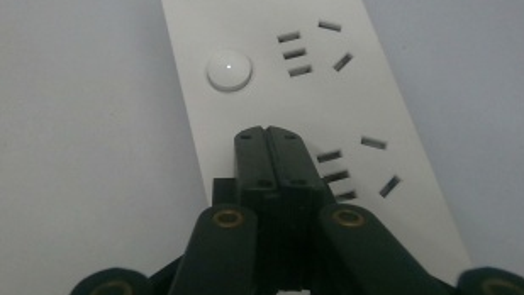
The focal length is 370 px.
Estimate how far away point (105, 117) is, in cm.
14.7
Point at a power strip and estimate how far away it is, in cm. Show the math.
Position in the image: (282, 65)
Edges: (197, 151), (390, 71)
Size in the image = √((390 − 197)² + (151 − 71)²) = 209 px
True size ≈ 6.4 cm
Distance = focal length × true size ÷ size in the image = 370 × 6.4 ÷ 209 = 11.3 cm
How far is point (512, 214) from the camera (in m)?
0.13
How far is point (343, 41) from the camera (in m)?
0.12
